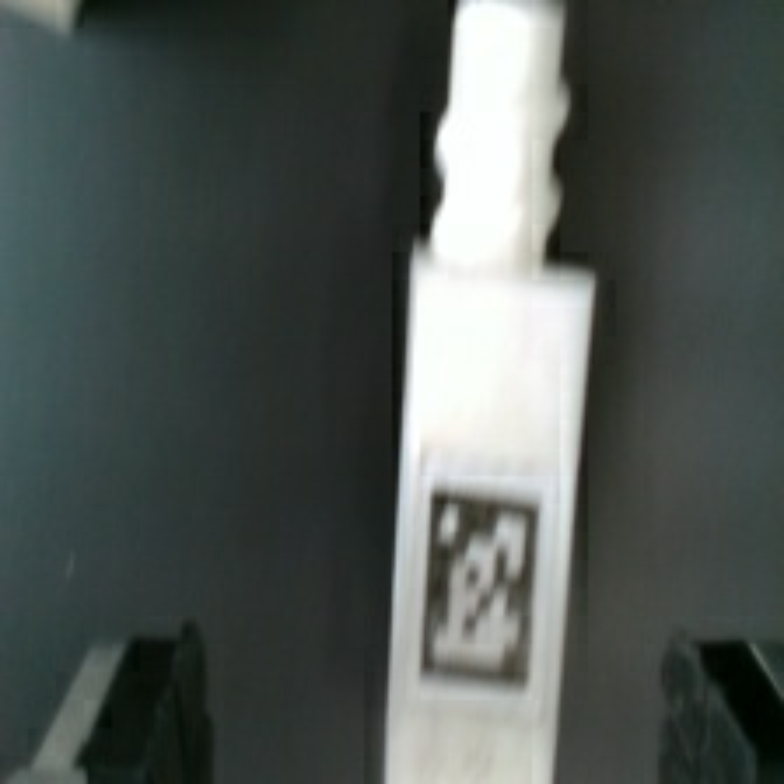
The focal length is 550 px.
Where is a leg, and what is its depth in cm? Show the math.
Position in the image: (491, 456)
Edge pixels: (408, 389), (583, 399)
Size in pixels = √((583 − 408)² + (399 − 389)²) = 175 px
Physical size ≈ 3.1 cm
Distance from the camera = focal length × physical size / size in pixels = 550 × 3.1 / 175 = 9.7 cm
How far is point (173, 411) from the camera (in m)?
0.126
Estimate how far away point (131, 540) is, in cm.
12.9
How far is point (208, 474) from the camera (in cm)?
12.8
